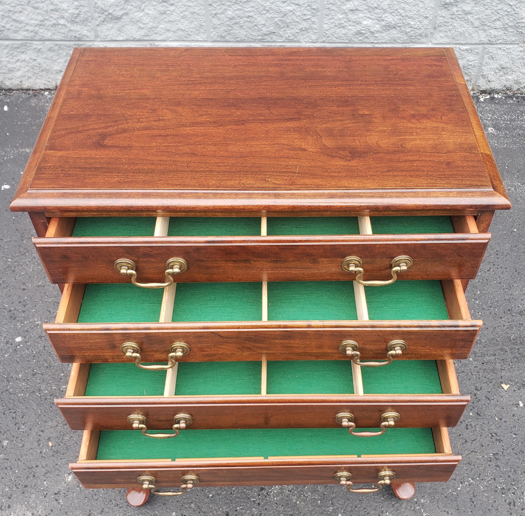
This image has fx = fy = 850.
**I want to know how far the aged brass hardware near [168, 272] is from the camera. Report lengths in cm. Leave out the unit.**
107.5

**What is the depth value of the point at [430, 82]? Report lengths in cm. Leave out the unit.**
121.4

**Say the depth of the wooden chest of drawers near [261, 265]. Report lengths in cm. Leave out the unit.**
108.6

